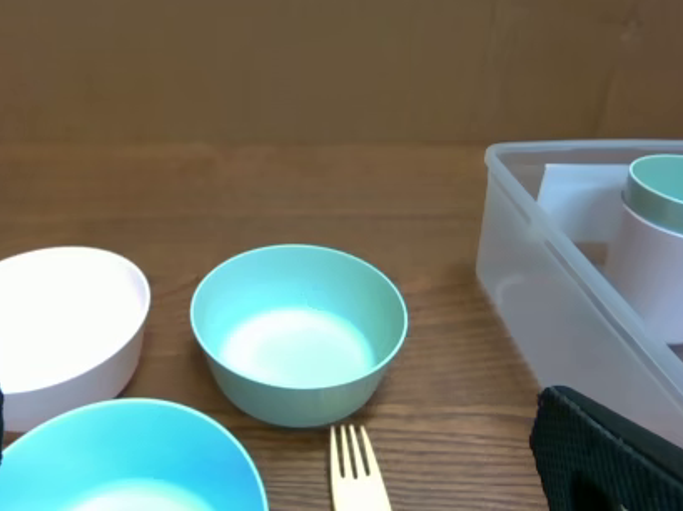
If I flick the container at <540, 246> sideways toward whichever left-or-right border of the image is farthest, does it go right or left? left
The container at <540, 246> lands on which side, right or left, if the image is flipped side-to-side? left
